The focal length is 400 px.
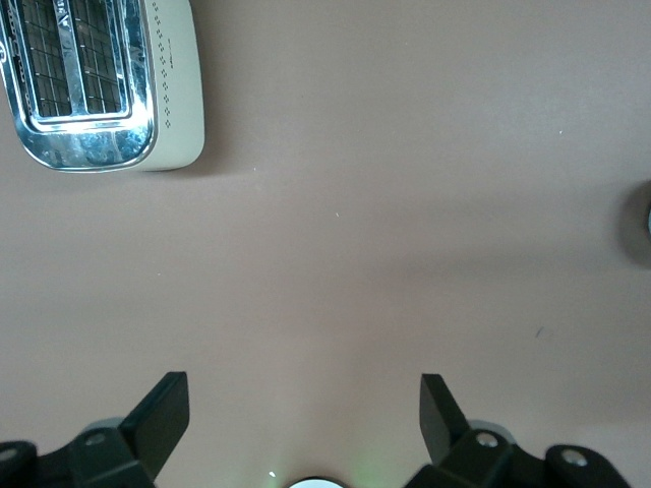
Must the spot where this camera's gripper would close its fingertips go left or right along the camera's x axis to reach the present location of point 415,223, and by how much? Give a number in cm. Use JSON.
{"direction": "right", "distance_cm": 14.0}

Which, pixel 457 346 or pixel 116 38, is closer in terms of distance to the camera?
pixel 116 38

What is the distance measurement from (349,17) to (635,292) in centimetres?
59.2

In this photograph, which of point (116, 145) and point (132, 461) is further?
point (116, 145)

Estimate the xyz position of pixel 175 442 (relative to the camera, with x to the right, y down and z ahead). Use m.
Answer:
(-0.054, 0.069, 0.139)

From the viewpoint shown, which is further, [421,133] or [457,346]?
[457,346]

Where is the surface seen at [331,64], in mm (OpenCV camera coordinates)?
(3, -257, 549)

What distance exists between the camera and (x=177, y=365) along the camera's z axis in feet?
2.129

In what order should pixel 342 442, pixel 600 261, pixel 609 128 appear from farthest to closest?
pixel 342 442 > pixel 600 261 > pixel 609 128

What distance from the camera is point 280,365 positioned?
2.113 feet

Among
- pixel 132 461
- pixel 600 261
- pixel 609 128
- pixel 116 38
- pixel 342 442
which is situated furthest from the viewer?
pixel 342 442

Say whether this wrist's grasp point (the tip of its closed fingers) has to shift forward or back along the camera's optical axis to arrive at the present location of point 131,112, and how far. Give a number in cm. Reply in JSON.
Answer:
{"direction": "forward", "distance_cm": 24.1}

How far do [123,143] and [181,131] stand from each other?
0.271ft

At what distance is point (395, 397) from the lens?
649mm

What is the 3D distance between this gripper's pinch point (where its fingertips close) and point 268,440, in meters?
0.582

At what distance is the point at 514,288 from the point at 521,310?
3.9 cm

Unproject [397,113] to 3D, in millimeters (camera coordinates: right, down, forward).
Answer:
(97, -192, 560)

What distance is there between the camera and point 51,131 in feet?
1.350

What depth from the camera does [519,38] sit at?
0.536 metres

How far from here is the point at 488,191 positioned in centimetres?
57.8

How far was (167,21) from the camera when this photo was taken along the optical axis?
1.456ft

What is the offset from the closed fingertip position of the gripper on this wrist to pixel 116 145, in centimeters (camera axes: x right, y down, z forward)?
(-21.2, -17.0, 24.6)

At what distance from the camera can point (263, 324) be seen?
2.068 feet

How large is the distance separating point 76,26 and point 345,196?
0.370 m

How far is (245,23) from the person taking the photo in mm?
542

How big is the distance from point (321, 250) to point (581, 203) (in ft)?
1.283

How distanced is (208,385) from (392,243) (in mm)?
384
